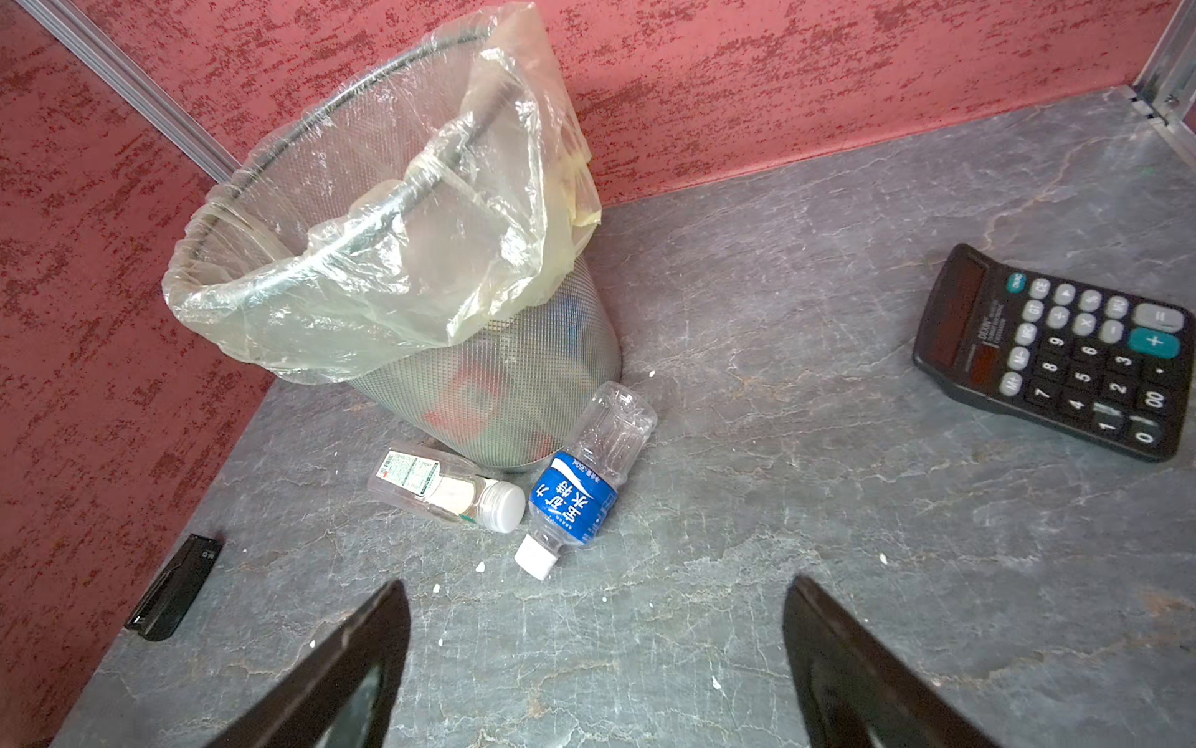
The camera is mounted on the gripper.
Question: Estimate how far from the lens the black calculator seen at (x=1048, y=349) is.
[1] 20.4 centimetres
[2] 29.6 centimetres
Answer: [2]

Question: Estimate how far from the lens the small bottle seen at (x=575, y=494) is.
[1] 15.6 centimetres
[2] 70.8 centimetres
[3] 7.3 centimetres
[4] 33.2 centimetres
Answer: [4]

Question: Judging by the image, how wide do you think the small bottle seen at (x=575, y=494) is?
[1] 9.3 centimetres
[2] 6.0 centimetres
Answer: [2]

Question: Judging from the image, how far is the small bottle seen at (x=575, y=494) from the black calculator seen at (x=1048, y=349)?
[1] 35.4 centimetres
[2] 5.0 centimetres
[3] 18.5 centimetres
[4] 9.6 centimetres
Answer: [1]

